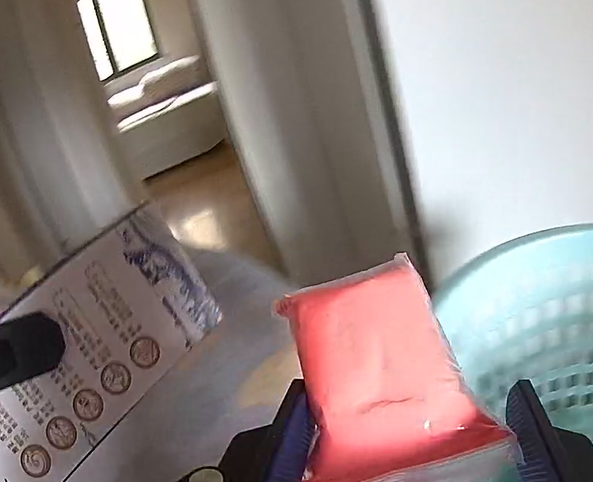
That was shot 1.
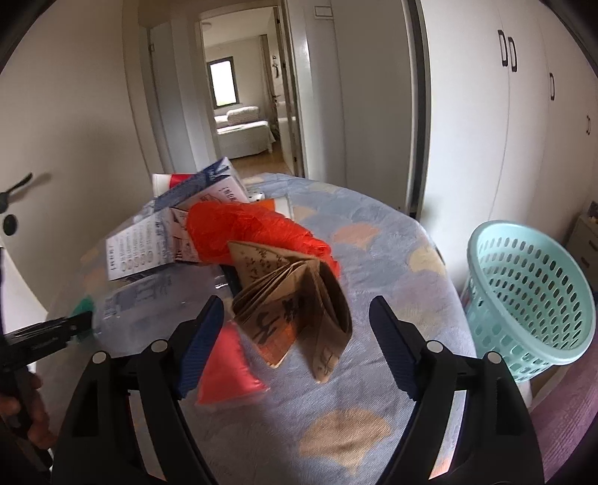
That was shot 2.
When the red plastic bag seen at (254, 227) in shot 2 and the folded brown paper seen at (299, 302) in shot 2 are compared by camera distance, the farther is the red plastic bag.
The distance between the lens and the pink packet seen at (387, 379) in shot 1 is 0.1 m.
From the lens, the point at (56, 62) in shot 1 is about 2.0 m away.
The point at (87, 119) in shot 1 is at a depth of 2.1 m.
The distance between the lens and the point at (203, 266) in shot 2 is 0.2 m.
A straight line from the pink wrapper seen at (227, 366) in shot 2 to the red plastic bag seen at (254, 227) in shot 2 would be 0.1 m long.
